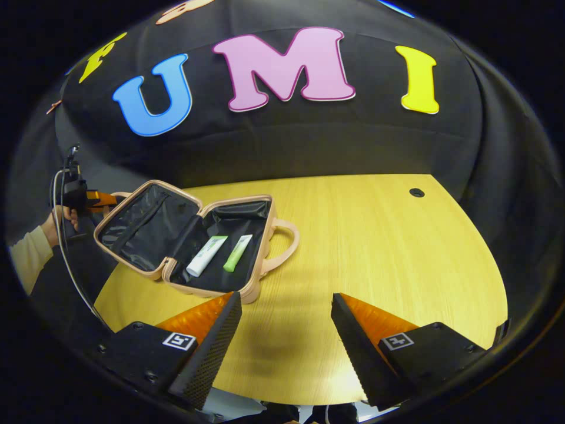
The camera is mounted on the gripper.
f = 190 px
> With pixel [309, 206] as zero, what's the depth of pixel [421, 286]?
-28 centimetres.
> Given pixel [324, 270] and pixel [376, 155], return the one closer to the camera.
Pixel [324, 270].
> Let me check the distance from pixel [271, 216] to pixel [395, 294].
34 centimetres.
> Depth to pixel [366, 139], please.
53 centimetres.
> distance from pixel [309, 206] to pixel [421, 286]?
40 centimetres.
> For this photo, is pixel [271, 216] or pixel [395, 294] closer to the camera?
Pixel [395, 294].
